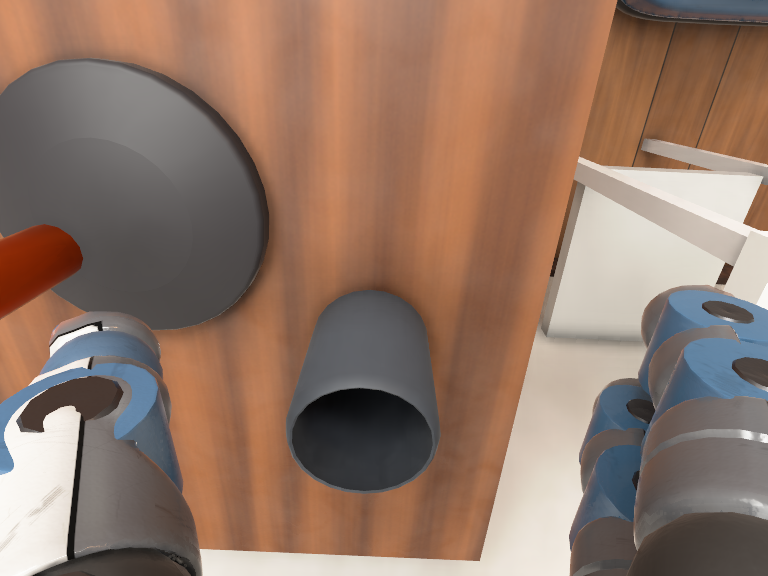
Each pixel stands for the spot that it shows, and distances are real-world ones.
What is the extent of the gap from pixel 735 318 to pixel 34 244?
0.203 m

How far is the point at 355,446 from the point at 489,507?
0.162m

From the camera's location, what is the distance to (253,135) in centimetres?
19.8

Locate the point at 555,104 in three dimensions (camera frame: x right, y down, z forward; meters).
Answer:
(0.078, -0.084, 0.190)

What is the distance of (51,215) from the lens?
0.630ft

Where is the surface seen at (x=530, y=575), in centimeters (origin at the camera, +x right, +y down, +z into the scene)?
(13.6, 26.7, 38.5)

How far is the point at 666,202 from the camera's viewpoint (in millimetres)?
400

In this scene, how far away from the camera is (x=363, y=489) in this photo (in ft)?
0.629

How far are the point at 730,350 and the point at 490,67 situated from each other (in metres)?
0.156

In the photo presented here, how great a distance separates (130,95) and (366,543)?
0.345 metres

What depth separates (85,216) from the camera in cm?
19.0

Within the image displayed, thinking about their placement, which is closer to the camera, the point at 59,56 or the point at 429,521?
the point at 59,56

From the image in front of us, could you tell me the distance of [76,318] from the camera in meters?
0.102

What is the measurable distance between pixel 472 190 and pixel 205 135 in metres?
0.127

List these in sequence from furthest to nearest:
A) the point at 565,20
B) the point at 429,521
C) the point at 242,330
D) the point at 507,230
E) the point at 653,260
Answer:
the point at 653,260, the point at 429,521, the point at 242,330, the point at 507,230, the point at 565,20

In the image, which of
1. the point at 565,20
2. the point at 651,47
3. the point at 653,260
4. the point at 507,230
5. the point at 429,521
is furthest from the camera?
the point at 651,47

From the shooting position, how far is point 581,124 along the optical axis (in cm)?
19.3

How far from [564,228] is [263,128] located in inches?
38.22

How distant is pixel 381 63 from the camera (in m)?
0.183

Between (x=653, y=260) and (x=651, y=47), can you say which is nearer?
(x=653, y=260)

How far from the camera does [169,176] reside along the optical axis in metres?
0.186

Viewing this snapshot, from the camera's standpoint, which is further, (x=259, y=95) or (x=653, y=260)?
(x=653, y=260)

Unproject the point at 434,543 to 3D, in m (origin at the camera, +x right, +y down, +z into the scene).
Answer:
(0.041, 0.207, 0.336)
